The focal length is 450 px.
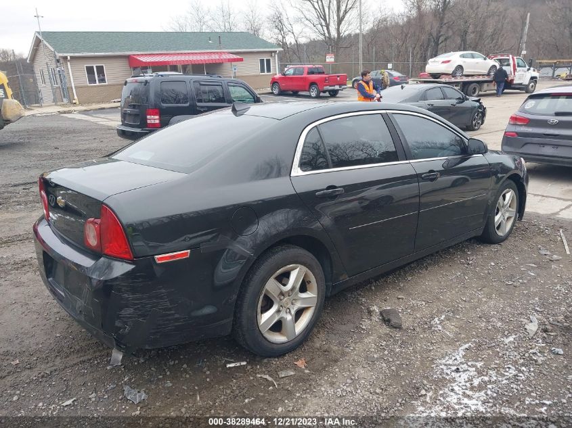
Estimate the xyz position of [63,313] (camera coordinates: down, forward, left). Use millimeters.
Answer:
(802, 3592, 1794)

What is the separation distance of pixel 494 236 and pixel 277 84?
2643 centimetres

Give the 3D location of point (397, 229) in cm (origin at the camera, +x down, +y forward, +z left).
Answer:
(13, 363, -91)

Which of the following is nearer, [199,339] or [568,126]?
[199,339]

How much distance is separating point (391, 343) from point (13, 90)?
37.5 m

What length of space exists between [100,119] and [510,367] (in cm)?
2124

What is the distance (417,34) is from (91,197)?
2084 inches

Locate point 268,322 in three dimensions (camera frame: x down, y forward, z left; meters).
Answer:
(0.71, 2.91, 0.12)

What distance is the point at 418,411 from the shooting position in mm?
2545

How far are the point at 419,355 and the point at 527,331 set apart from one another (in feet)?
3.04

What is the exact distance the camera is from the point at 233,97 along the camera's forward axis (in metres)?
11.2

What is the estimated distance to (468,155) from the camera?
4.35m

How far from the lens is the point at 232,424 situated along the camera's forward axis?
247 cm

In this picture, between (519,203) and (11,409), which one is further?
(519,203)

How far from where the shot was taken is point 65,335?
10.8 feet

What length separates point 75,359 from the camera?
3029 mm

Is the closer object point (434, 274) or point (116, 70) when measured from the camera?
point (434, 274)

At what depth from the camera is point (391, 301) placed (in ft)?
12.4

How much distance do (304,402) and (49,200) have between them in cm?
212

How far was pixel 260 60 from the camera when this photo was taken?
1545 inches

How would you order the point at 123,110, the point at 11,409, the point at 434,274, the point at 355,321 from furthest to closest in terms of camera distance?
the point at 123,110
the point at 434,274
the point at 355,321
the point at 11,409

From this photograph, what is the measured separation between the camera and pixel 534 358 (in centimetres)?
299

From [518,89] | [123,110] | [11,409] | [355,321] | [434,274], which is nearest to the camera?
[11,409]
